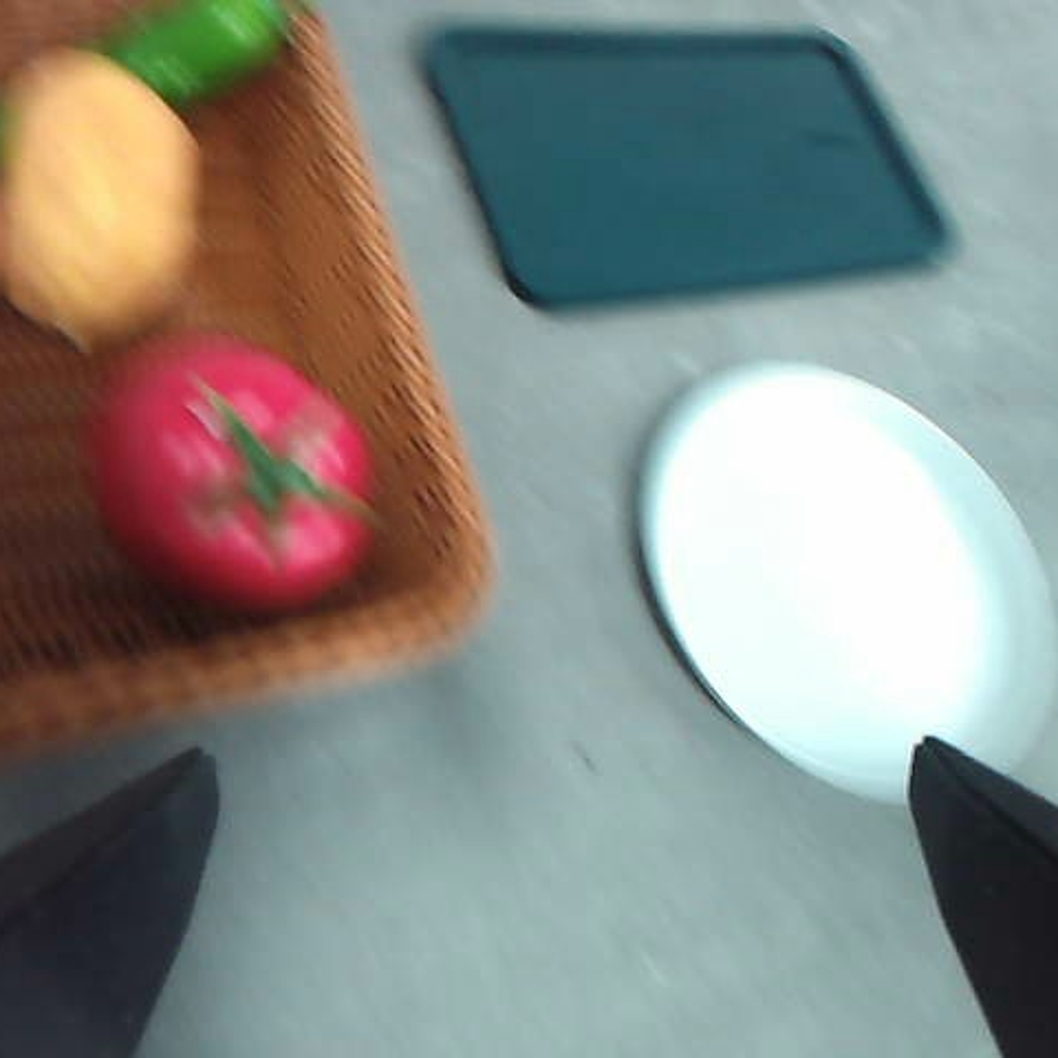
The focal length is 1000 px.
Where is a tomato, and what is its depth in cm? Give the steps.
Location: (232, 472)
Endpoints: (100, 473), (371, 473)
Apparent size = 371 − 100 = 271 px
Physical size ≈ 7.8 cm
Distance from the camera = focal length × physical size / apparent size = 1000 × 7.8 / 271 = 28.8 cm
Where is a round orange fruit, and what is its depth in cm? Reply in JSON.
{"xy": [98, 195], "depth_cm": 31.9}
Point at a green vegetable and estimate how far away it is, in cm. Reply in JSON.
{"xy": [197, 47], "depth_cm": 37.2}
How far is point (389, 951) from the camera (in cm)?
32.3
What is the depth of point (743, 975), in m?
0.36
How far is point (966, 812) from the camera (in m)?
0.11
